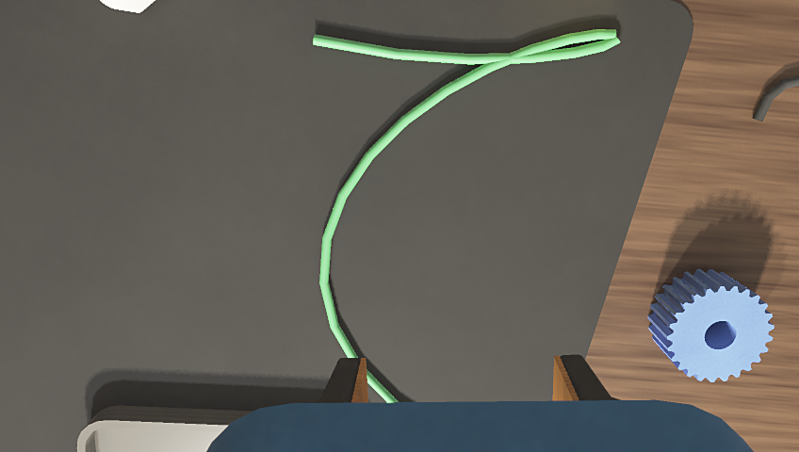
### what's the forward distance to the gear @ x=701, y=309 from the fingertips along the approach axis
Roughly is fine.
around 8 centimetres

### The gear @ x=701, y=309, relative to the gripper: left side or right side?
right

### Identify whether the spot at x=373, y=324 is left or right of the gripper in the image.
left

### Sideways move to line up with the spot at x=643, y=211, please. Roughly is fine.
right: 8 centimetres

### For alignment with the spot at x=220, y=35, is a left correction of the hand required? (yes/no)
yes

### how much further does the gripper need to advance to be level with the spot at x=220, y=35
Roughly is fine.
around 9 centimetres

